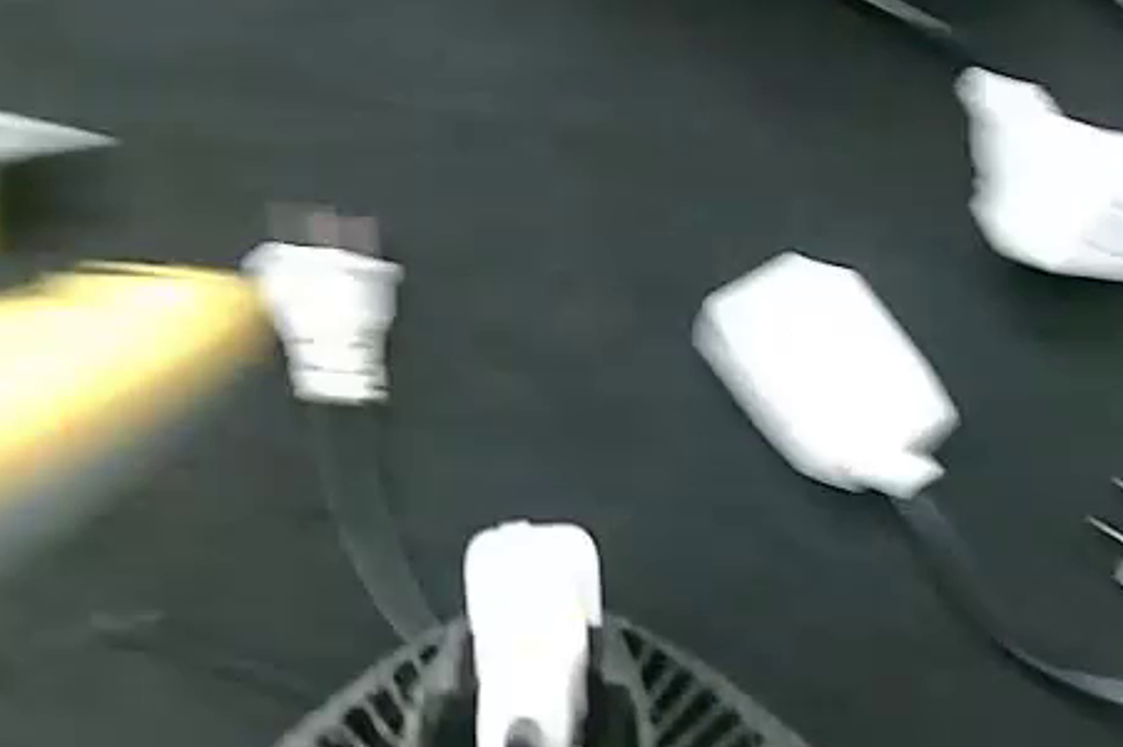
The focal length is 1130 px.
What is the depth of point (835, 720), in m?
0.249
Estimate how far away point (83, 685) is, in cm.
25.0
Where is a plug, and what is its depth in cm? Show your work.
Location: (324, 285)
Edge pixels: (280, 331), (398, 283)
Size in pixels = sqrt((398 - 280)^2 + (331 - 283)^2) = 127 px
True size: about 3.2 cm
Distance from the camera = focal length * true size / size in pixels = 1130 * 3.2 / 127 = 28.5 cm
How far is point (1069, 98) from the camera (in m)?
0.321
